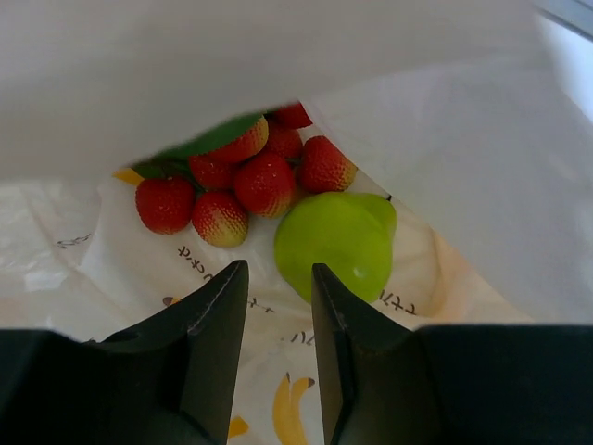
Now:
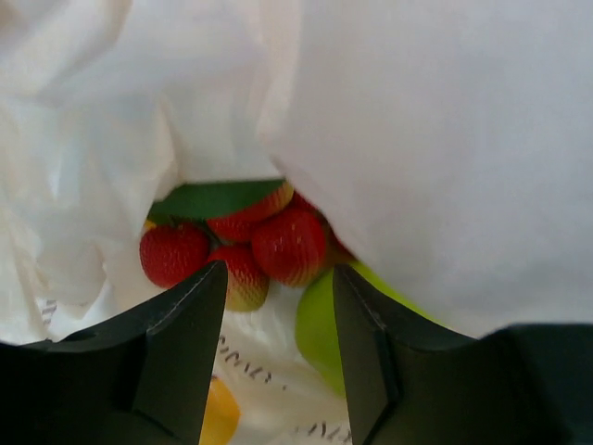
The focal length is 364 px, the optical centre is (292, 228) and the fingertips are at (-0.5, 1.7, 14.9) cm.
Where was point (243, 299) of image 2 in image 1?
[229, 236]
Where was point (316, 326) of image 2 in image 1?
[293, 250]
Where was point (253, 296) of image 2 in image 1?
[237, 232]
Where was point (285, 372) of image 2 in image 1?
[268, 296]
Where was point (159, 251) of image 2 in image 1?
[153, 202]
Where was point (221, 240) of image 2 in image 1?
[206, 188]
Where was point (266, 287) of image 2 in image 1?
[247, 222]
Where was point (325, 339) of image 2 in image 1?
[301, 260]
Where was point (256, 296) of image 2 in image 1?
[239, 232]
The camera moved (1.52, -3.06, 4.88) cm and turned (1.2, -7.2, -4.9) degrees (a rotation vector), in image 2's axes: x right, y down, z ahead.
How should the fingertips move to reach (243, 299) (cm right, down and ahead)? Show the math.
In image 1: (229, 236)
Lens distortion: small
With the camera's turn undone = (229, 236) rotated by (-1.2, 7.2, 4.9) degrees = (275, 240)
Parallax in y = 240 - 299 = -59 px
Pixels from centre = 240 - 228 = 12 px
Depth = (focal length · move down - pixels from centre · move ahead) / parallax = (364 · (-3.06) - 12 · 4.88) / (-59) = (-1113.84 - 58.56) / (-59) = -1172.4 / (-59) = 19.9 cm
Right of the camera = (x - centre x) · depth / focal length = (243 - 292) · 19.9 / 364 = -2.7 cm
Down from the camera = (y - centre y) · depth / focal length = (299 - 228) · 19.9 / 364 = 3.9 cm
Offset = (right, down, depth) - fingertips = (-2.7, 3.9, 19.9) - (-0.5, 1.7, 14.9) = (-2.2, 2.2, 5.0) cm
If I closed now, would that point be between the fingertips? no
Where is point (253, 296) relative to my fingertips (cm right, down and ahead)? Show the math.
In image 1: (237, 232)
Lens distortion: small
With the camera's turn undone = (237, 232) rotated by (-1.2, 7.2, 4.9) degrees = (283, 237)
Parallax in y = 237 - 296 = -59 px
Pixels from centre = 237 - 228 = 9 px
Depth = (focal length · move down - pixels from centre · move ahead) / parallax = (364 · (-3.06) - 9 · 4.88) / (-59) = (-1113.84 - 43.92) / (-59) = -1157.76 / (-59) = 19.6 cm
Right of the camera = (x - centre x) · depth / focal length = (253 - 292) · 19.6 / 364 = -2.1 cm
Down from the camera = (y - centre y) · depth / focal length = (296 - 228) · 19.6 / 364 = 3.7 cm
Offset = (right, down, depth) - fingertips = (-2.1, 3.7, 19.6) - (-0.5, 1.7, 14.9) = (-1.6, 2.0, 4.7) cm
If I closed now, would that point be between the fingertips? no
